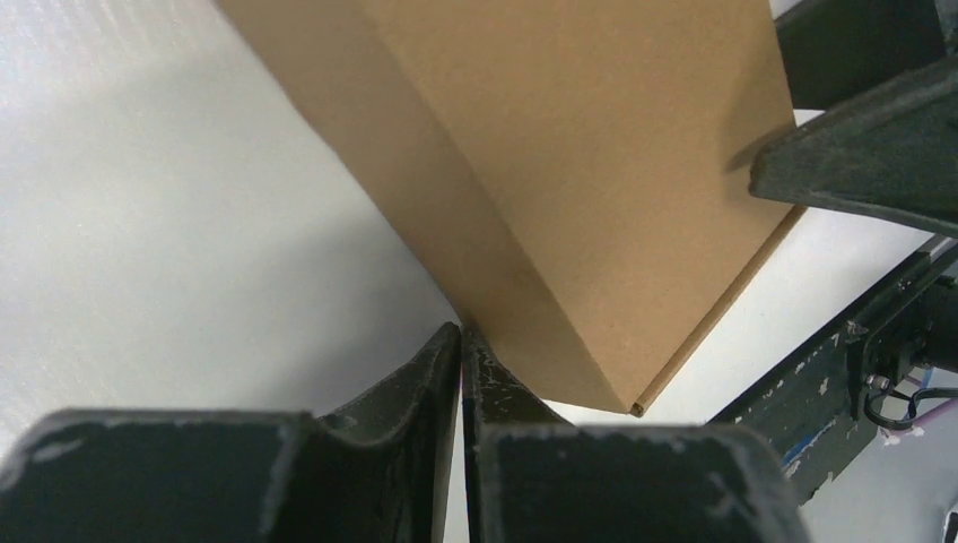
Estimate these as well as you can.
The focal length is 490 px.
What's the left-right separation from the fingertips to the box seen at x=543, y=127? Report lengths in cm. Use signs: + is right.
1.8

